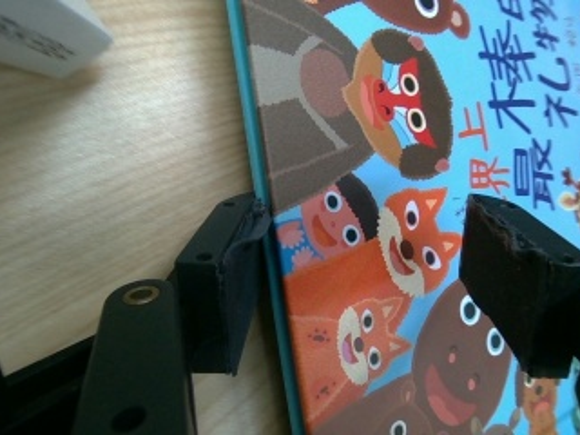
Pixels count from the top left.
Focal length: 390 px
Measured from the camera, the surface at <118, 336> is 6.0 centimeters away.
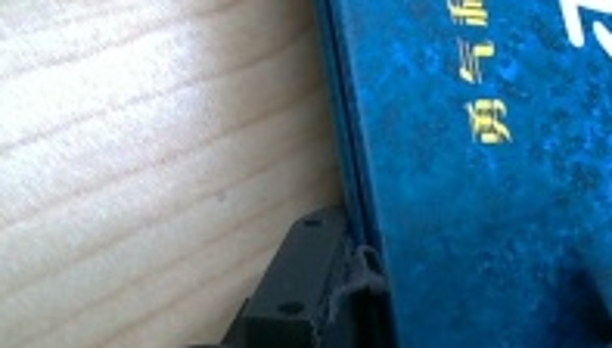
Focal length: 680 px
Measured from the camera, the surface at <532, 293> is 9.3 centimeters away.
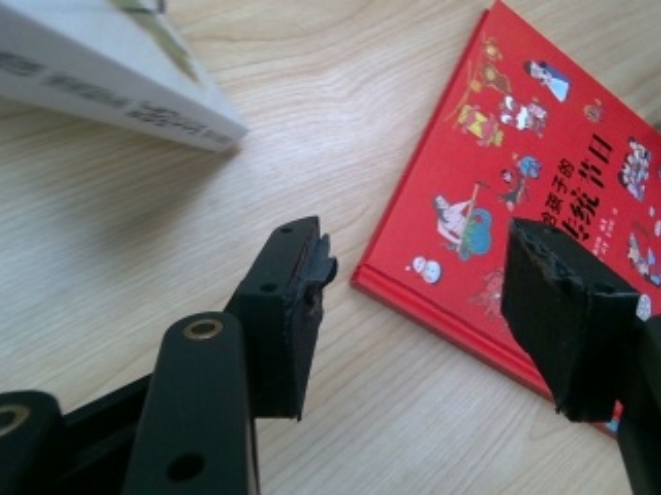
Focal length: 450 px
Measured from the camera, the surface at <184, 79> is 13.3 centimeters away.
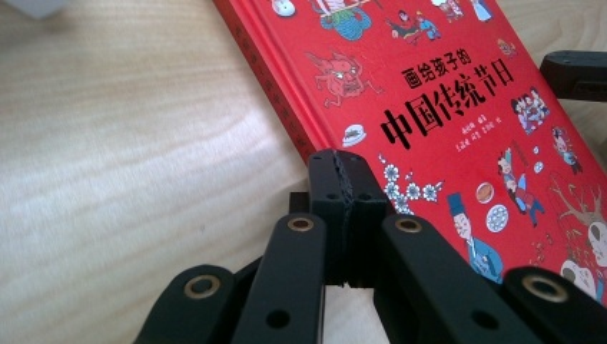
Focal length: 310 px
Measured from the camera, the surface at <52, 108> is 8.8 centimeters away.
